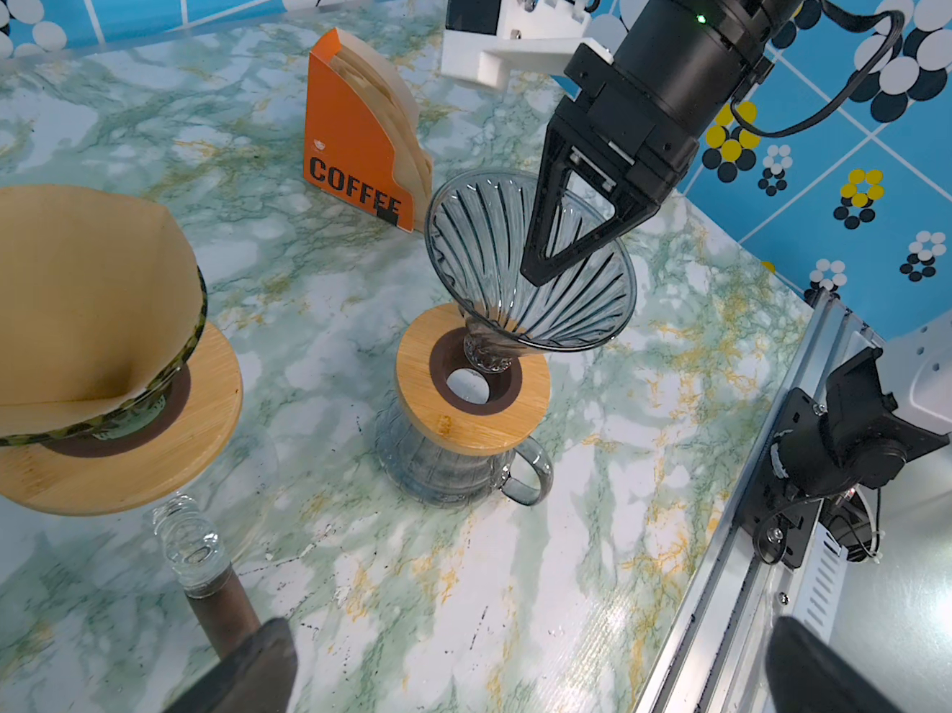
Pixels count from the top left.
**Question:** Would packing the brown paper coffee filter at (16, 307) away shrink the tally of items right of the gripper in the camera's view?
[A] no
[B] yes
**Answer:** A

**Question:** To bring the brown paper coffee filter at (16, 307) to the middle of the view, should the image content be dragged left or right?
[A] left
[B] right
**Answer:** B

**Question:** Does a band rising from the image's bottom edge touch the brown paper coffee filter at (16, 307) before it touches the wooden disc at (59, 483)?
[A] no
[B] yes
**Answer:** A

